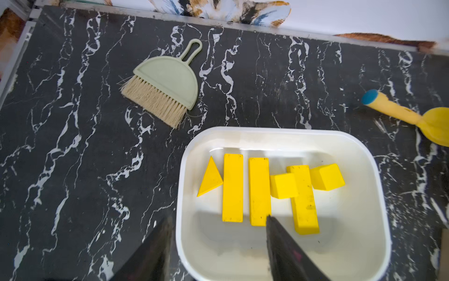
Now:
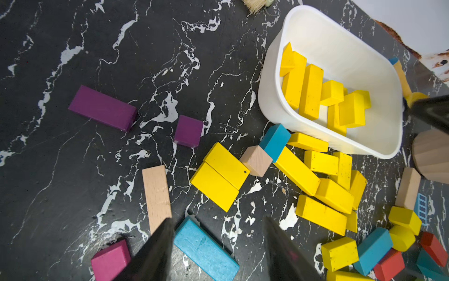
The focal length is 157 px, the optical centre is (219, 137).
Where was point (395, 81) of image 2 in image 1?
[362, 156]
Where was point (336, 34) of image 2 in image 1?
[257, 135]
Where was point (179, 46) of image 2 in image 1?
[107, 203]
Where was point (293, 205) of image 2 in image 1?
out of view
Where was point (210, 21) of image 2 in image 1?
[133, 160]
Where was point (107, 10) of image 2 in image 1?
[44, 199]
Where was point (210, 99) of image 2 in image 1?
hidden
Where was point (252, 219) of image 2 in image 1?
out of view
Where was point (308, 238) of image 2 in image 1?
out of view
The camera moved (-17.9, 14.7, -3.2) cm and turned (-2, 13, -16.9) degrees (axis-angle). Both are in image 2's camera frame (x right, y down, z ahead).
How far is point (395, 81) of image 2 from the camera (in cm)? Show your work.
In image 1: (362, 156)
Lens distortion: small
With the camera's turn undone = (362, 156) rotated by (2, -13, 16.9) degrees = (298, 178)
Shift in x = 298 − 395 = -97 px
Pixels from centre = 298 − 219 = 79 px
Depth = (focal length × move right − pixels from centre × move ahead) / shift = (157 × (-17.9) − 79 × (-3.2)) / (-97) = (-2810.3 − (-252.8)) / (-97) = -2557.5 / (-97) = 26.4 cm
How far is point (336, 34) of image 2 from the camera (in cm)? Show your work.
In image 1: (257, 135)
Lens distortion: small, but non-square pixels can throw off triangulation
Depth ≈ 24.4 cm
